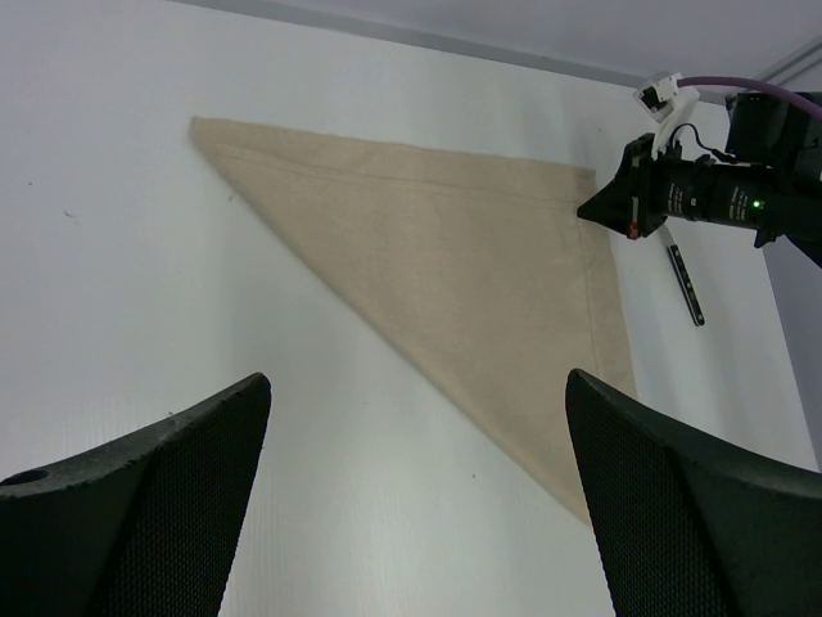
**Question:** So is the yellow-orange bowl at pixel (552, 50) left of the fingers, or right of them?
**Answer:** can't see any yellow-orange bowl

**Question:** Where in the image do you see the napkin, and how far from the camera (in meters)?
**Answer:** (450, 246), 0.552 m

